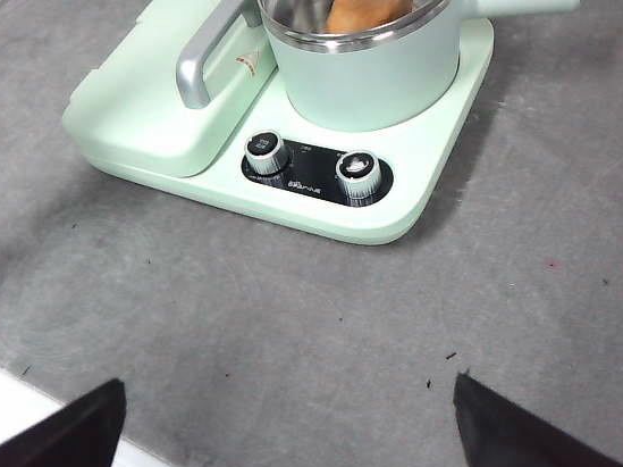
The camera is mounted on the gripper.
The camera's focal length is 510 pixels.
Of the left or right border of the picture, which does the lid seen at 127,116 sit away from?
right
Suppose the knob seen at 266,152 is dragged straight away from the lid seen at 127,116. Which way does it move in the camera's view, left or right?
right
